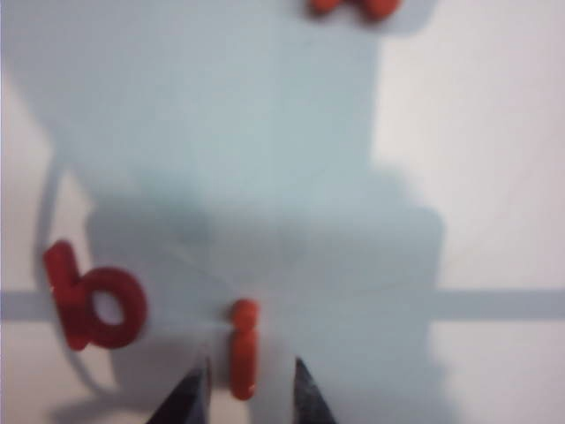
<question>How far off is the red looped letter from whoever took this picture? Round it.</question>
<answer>5 inches.</answer>
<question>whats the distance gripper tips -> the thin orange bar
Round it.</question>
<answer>1 inch.</answer>
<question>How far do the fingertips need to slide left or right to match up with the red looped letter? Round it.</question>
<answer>Left by 2 inches.</answer>
